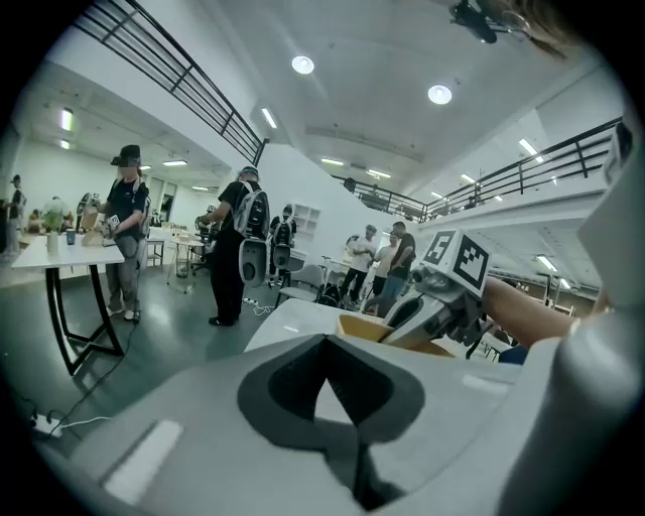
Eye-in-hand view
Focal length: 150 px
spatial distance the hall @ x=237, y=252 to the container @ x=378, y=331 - 1.36m.
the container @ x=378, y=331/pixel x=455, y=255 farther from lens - The container @ x=378, y=331.
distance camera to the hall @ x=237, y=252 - 1.25m.
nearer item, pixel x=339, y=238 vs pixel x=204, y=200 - Pixel x=339, y=238.
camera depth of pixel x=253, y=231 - 1.28m.
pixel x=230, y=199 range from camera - 1.12m.
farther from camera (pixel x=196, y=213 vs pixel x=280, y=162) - Pixel x=196, y=213.
